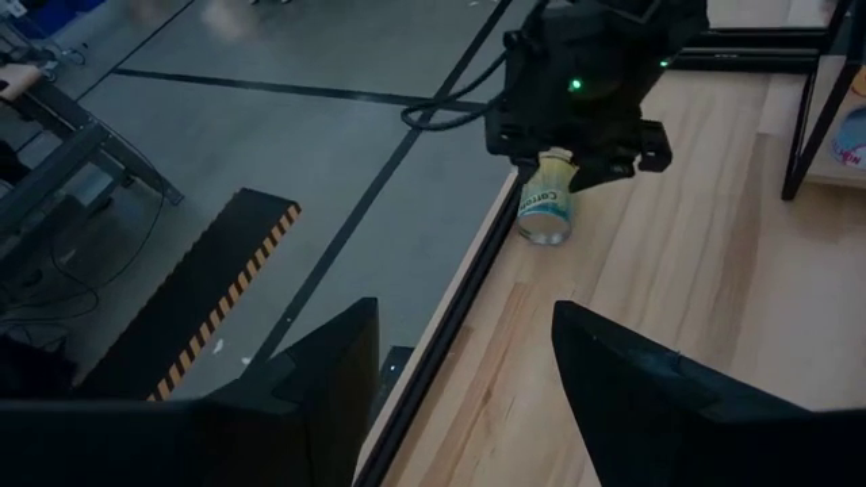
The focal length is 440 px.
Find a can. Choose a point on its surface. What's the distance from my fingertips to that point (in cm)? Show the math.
Where the fingertips would meet: pixel (476, 324), depth ~ 11.0 cm
Can: pixel (545, 196), depth ~ 52.3 cm
Ahead = object depth - fingertip depth = 52.3 - 11.0 = 41.3 cm
Right of the fingertips ~ 12.1 cm
Down from the fingertips ~ -8.0 cm
Total distance = sqrt(ahead**2 + right**2 + down**2) = sqrt(41.3**2 + 12.1**2 + (-8.0)**2) = 43.8 cm
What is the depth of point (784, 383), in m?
0.402
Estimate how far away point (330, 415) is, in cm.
7.0
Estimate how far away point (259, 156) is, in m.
2.465
